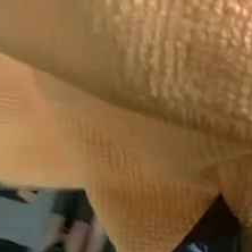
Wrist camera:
### Which one's nearer, the orange towel seen at (241, 212) or the point at (98, 192)?
The orange towel seen at (241, 212) is closest.

### what's the real distance the point at (190, 66) to the orange towel seen at (241, 212)
It's about 35mm.

### what is distance of the point at (198, 8) to the camera
72mm from the camera.

### Report the depth value at the point at (57, 7).
I'd say 81mm.

### Compute the depth of the point at (190, 66) in camera coordinates.
Close to 75mm.

